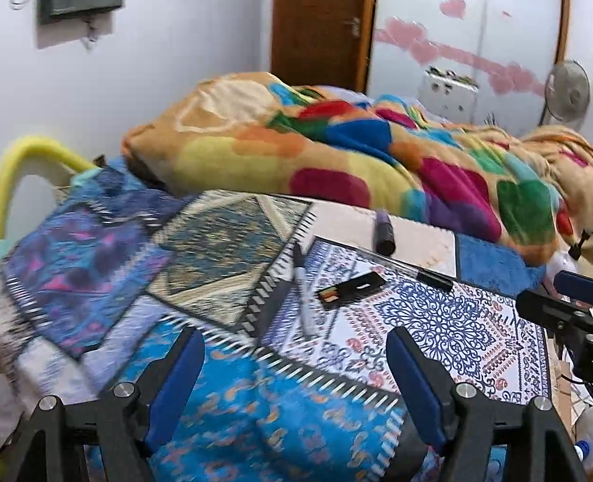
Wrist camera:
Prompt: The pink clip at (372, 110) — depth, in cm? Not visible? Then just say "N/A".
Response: N/A

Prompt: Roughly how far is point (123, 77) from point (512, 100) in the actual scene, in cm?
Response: 251.6 cm

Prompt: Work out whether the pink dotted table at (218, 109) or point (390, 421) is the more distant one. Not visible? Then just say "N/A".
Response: N/A

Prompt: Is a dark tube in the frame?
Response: yes

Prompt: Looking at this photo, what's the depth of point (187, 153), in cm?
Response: 52.5 cm

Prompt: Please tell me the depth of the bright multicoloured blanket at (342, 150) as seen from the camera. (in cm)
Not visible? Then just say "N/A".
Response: 50.8 cm

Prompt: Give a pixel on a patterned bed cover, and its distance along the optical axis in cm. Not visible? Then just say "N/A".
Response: (437, 325), 27.4 cm

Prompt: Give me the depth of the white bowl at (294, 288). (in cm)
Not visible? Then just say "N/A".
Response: N/A

